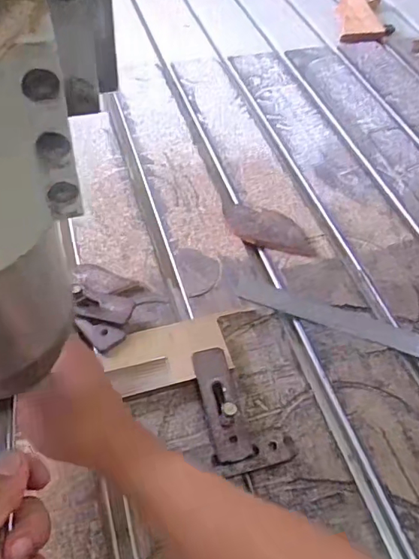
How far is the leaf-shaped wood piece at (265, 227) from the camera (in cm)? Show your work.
Edge pixels: (223, 207), (316, 255)
Physical span ≈ 12.0 cm
Span in the image = √((316 − 223)² + (255 − 207)²) = 105 px
Focal length ≈ 510 px
Depth = focal length × physical span / span in the image = 510 × 12.0 / 105 = 58.3 cm
